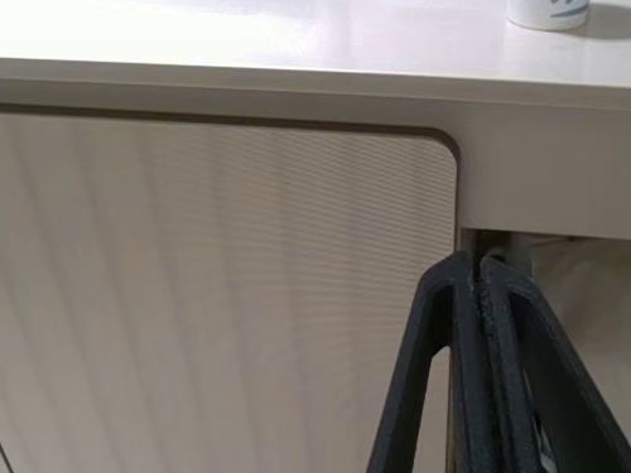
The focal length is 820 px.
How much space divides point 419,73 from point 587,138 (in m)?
0.11

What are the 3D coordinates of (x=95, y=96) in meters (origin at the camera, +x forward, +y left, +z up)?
(0.561, 0.138, 0.088)

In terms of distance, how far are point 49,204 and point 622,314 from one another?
506 millimetres

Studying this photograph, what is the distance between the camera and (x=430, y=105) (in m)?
0.51

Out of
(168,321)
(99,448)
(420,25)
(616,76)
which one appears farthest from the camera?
(99,448)

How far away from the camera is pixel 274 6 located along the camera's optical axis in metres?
0.61

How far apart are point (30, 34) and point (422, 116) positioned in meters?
0.27

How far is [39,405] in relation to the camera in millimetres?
732

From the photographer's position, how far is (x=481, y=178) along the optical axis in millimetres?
529

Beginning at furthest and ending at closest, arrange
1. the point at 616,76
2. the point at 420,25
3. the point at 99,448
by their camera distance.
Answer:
the point at 99,448
the point at 420,25
the point at 616,76

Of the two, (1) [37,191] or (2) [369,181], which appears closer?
(2) [369,181]

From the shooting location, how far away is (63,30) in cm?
59.4

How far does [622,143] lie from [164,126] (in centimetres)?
28.5

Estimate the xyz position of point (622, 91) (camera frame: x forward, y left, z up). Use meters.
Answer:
(0.471, -0.177, 0.084)

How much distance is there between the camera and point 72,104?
567mm

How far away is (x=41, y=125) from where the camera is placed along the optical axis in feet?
1.88

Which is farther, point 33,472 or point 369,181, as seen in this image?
point 33,472

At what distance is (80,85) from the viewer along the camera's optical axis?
0.56 metres

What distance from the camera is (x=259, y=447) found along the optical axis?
0.70 m

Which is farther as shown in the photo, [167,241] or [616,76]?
[167,241]

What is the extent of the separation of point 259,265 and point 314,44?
0.505ft

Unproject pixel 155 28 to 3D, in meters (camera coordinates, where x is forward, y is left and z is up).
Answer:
(0.586, 0.104, 0.138)

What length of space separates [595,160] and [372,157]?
137 millimetres
